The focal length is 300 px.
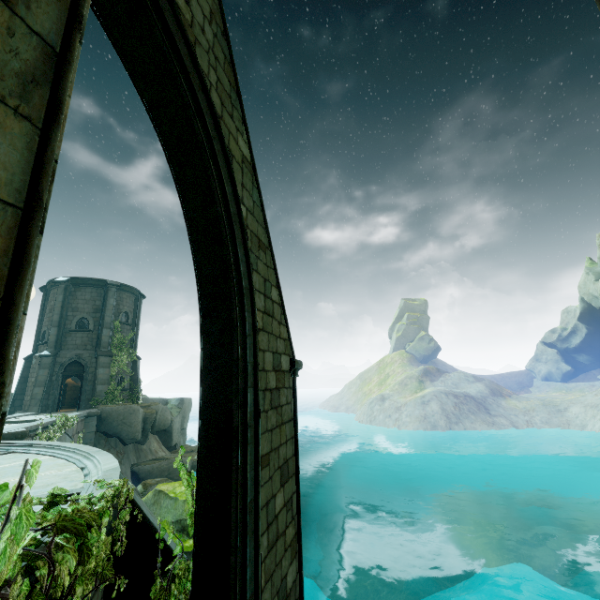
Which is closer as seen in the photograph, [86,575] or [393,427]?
[86,575]

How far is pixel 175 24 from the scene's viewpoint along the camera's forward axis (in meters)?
3.34

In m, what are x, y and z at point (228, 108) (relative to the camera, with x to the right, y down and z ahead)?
(-1.04, -2.77, 4.33)

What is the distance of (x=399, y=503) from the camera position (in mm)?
27688

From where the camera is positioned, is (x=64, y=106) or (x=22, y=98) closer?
(x=22, y=98)

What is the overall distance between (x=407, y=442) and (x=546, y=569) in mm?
16284

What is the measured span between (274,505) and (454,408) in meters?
41.3

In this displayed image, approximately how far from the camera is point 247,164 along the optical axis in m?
4.82

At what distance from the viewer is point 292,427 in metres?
5.60

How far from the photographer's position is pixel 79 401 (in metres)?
21.4

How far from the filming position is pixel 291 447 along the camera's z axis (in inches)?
212

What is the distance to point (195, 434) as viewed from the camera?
73.2m

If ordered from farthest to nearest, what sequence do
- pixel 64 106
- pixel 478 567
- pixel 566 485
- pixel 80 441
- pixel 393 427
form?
pixel 393 427
pixel 566 485
pixel 478 567
pixel 80 441
pixel 64 106

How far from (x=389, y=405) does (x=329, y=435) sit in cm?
1802

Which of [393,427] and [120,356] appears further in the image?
[393,427]

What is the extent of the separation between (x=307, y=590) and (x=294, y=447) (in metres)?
10.2

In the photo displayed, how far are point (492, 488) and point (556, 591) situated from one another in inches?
847

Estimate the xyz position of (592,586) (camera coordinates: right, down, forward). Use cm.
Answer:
(1395, 1363, 1428)

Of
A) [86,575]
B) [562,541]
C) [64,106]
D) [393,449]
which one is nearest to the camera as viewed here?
[64,106]

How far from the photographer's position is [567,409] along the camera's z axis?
36156mm

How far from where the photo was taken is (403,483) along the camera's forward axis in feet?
99.2

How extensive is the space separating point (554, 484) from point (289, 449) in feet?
110

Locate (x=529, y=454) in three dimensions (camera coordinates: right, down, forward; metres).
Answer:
(22.92, 15.42, 30.00)
